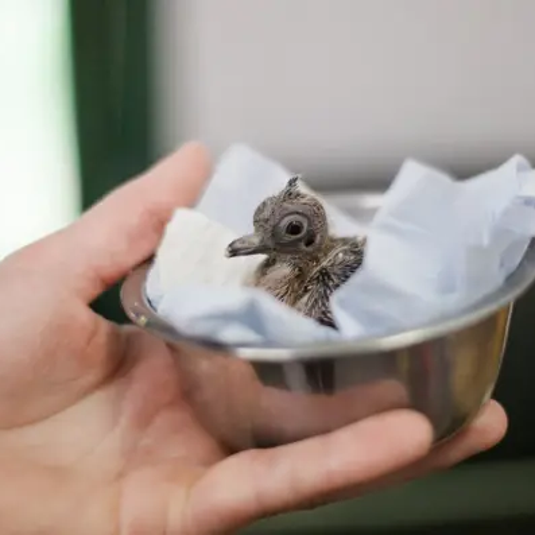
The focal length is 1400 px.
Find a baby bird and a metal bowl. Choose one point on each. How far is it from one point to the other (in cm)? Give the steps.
Baby bird: at (299, 252), depth: about 42.5 cm
Metal bowl: at (344, 368), depth: about 37.1 cm
Difference across the image: about 3.3 cm
Depth difference = 42.5 - 37.1 = 5.4 cm
Straight-line distance = sqrt(difference across the image^2 + depth difference^2) = sqrt(3.3^2 + 5.4^2) = 6.3 cm
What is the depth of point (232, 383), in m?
0.390
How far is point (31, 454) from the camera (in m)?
0.450
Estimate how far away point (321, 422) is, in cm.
39.0
